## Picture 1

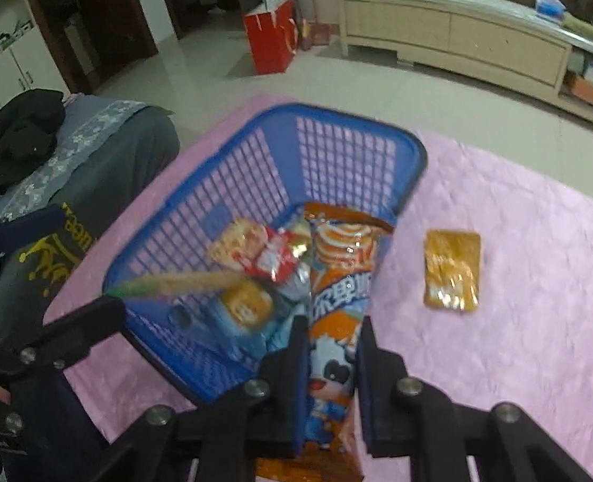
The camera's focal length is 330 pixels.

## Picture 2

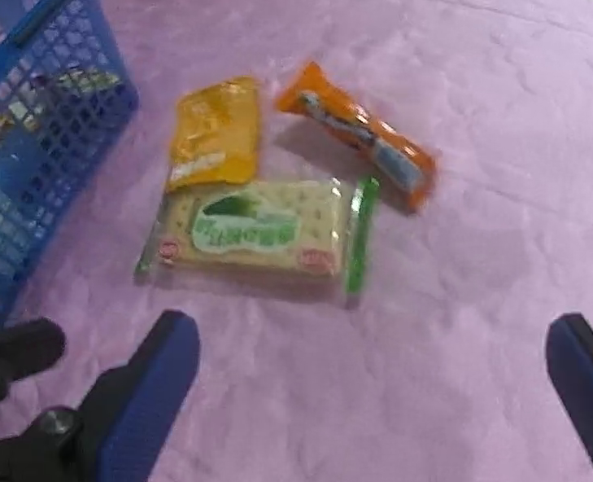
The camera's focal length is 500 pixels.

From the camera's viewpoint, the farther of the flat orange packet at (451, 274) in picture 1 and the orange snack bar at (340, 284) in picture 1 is the flat orange packet.
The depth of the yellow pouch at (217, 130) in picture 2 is 31.2 centimetres.
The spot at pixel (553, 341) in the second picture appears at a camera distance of 10.3 centimetres.
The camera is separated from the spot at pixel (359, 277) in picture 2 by 24.6 centimetres.
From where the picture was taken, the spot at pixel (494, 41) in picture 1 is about 100.7 centimetres away.
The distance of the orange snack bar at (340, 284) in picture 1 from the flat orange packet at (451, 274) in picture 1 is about 24.0 centimetres.
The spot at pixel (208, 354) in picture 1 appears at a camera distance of 25.8 centimetres.
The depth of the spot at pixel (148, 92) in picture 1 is 182.2 centimetres.
